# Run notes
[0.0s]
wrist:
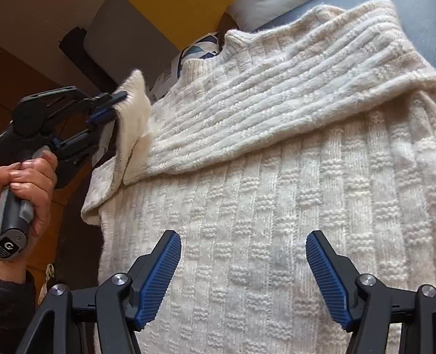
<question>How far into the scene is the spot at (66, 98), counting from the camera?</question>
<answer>20.7 centimetres</answer>
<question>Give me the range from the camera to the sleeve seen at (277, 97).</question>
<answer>19.1 centimetres</answer>
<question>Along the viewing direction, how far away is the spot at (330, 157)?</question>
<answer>14.1 centimetres</answer>
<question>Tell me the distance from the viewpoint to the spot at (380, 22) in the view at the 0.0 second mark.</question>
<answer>12.2 centimetres</answer>
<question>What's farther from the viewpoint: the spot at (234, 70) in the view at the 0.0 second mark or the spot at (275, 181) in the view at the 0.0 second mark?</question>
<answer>The spot at (234, 70) in the view at the 0.0 second mark</answer>
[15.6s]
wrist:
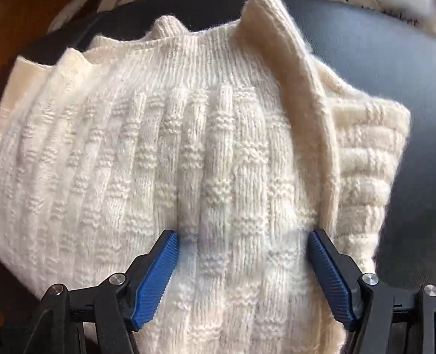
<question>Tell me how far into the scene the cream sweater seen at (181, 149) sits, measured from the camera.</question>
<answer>13.9 centimetres</answer>
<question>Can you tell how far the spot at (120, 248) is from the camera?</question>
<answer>12.4 centimetres</answer>
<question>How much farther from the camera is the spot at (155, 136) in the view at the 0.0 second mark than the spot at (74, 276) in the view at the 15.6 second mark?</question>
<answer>19.9 centimetres</answer>
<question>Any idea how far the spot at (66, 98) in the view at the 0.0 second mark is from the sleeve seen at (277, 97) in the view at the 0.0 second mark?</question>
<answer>22.6 centimetres</answer>
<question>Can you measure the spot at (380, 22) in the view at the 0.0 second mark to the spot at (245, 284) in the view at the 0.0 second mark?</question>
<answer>23.6 centimetres</answer>
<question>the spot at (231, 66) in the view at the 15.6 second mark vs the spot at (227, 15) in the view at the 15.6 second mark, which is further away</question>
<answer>The spot at (227, 15) in the view at the 15.6 second mark</answer>
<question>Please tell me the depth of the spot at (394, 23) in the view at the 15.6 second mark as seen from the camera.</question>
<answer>15.9 centimetres</answer>
